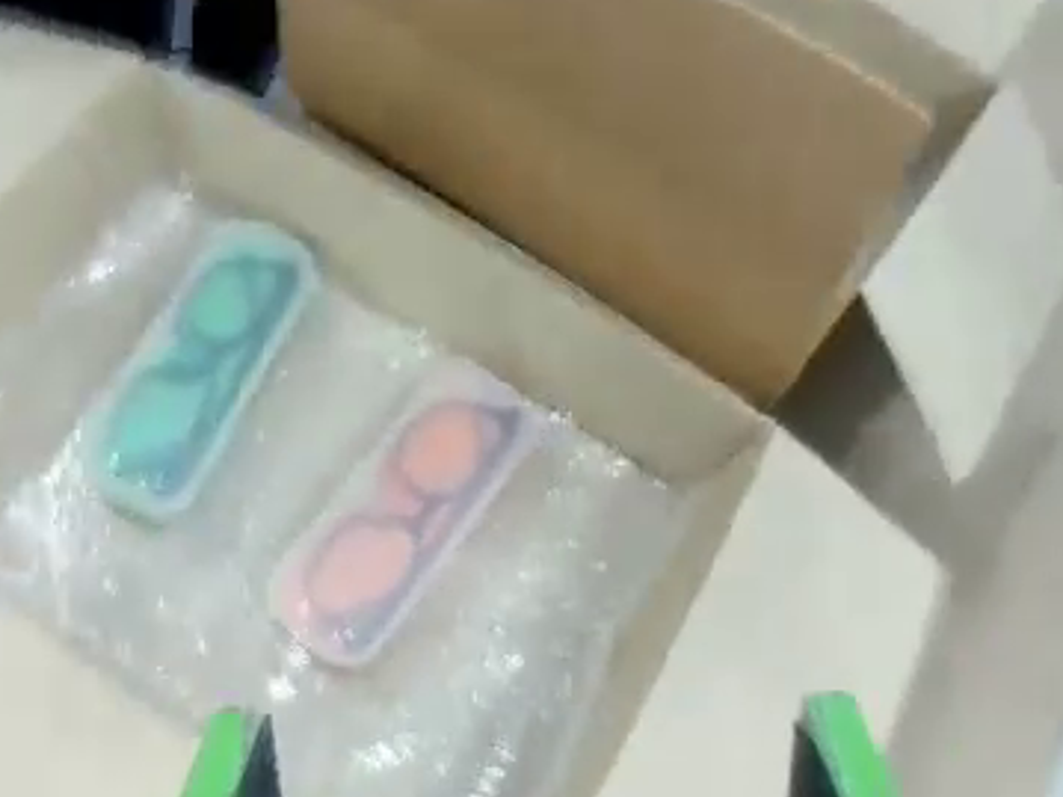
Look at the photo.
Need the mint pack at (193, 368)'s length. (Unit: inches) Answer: 6.3
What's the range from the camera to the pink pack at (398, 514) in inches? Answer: 21.1
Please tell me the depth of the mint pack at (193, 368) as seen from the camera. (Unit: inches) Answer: 20.1
